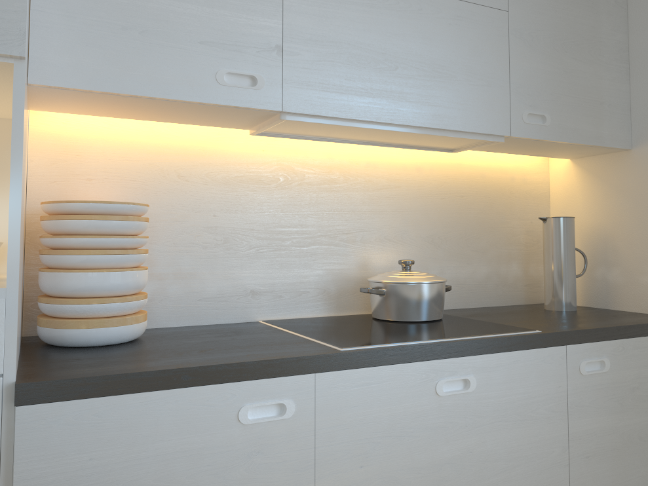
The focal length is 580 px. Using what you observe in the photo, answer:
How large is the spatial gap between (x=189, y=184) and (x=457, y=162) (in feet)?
3.48

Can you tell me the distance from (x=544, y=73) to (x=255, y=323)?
1.28 m

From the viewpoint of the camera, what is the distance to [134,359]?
1.28 metres

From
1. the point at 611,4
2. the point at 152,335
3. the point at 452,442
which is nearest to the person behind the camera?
the point at 452,442

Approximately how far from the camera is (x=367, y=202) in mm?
2079

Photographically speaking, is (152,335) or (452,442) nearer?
(452,442)

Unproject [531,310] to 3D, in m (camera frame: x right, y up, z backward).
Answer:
(0.78, -0.25, -2.19)

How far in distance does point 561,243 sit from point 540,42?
2.44 ft

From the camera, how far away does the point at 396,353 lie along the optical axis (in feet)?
4.69

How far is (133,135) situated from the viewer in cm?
172

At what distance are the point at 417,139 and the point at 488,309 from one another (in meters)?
0.77

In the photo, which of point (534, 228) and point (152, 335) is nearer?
point (152, 335)

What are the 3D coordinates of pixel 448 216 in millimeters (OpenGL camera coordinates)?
(482, 103, -2241)

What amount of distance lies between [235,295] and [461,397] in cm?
76

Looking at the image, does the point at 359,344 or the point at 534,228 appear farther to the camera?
the point at 534,228

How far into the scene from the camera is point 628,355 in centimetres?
181

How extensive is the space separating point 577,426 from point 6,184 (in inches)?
68.4

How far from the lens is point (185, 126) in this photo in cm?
179

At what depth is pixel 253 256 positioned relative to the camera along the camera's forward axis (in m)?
1.89

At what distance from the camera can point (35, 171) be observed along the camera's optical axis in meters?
1.60

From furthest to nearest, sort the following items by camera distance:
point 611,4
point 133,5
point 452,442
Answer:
point 611,4, point 452,442, point 133,5

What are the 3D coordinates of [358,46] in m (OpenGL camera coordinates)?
(0.10, 0.56, -1.61)

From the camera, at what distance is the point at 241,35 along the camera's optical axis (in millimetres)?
1460
